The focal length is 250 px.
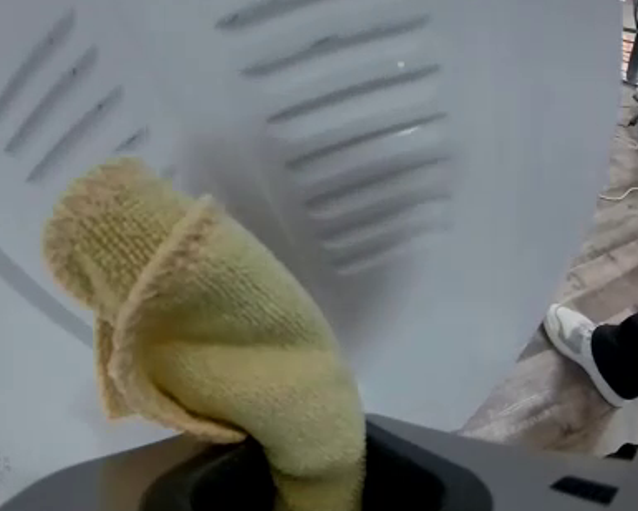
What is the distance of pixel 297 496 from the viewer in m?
0.061

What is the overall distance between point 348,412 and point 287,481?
0.033 metres

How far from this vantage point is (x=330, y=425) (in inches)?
2.44

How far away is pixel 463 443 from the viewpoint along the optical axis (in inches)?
2.33

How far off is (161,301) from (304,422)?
4.9cm

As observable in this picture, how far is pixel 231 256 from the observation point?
0.057 metres

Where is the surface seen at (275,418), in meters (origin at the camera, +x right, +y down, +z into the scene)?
(-0.011, 0.043, 0.056)

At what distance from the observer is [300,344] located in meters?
0.065

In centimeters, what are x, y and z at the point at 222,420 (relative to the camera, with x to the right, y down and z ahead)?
(-2.7, 4.6, 5.8)

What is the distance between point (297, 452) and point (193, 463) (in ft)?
0.098

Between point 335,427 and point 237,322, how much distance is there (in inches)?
1.67

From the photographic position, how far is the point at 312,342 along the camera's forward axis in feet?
0.219

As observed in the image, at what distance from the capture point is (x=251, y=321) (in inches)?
2.35

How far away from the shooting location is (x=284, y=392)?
0.058m

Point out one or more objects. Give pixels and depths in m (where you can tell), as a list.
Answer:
- water dispenser (438,173)
- yellow cloth (214,344): 0.059 m
